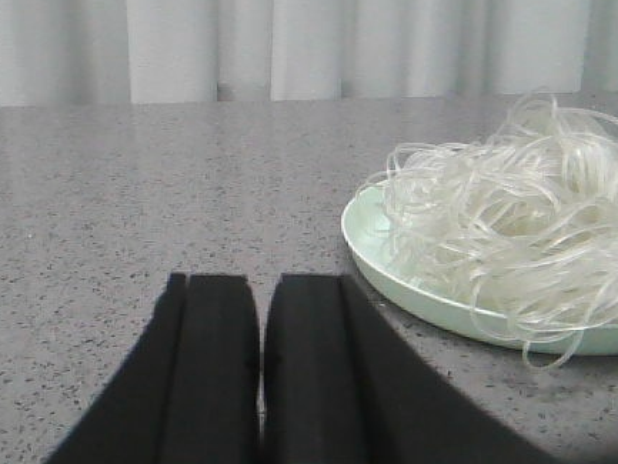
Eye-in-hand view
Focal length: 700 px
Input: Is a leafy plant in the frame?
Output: Nope.
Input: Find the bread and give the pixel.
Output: Not visible.
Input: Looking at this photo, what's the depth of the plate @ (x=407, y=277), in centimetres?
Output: Roughly 32 centimeters.
